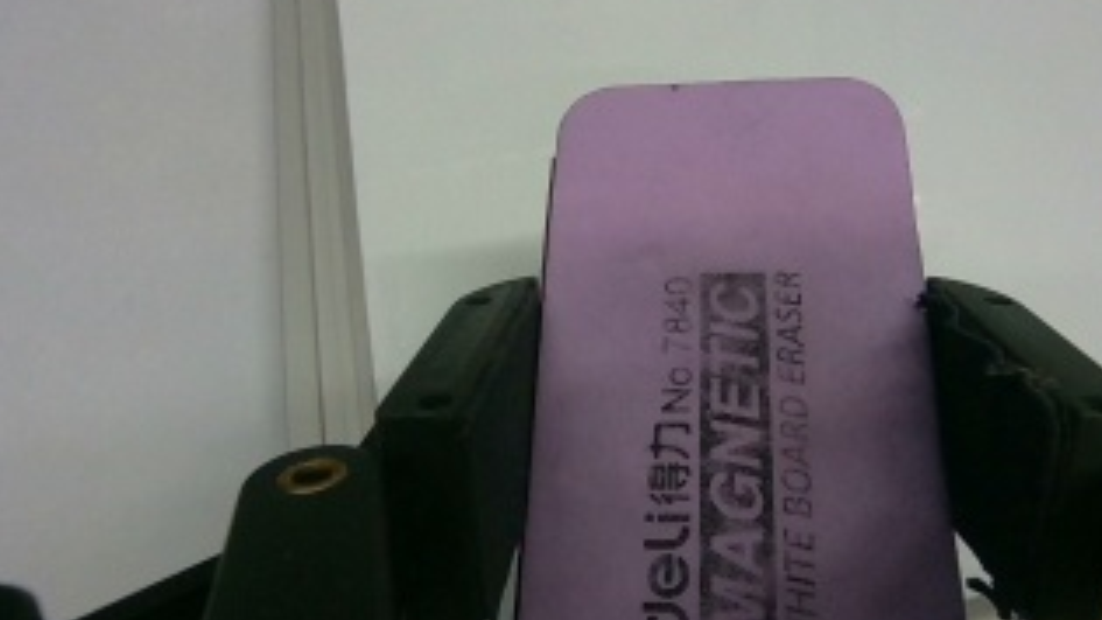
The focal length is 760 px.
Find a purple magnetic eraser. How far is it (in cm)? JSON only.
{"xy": [743, 593], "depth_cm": 7.7}
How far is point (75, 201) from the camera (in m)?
0.187
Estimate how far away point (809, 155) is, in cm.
10.0
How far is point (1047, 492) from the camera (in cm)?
6.8
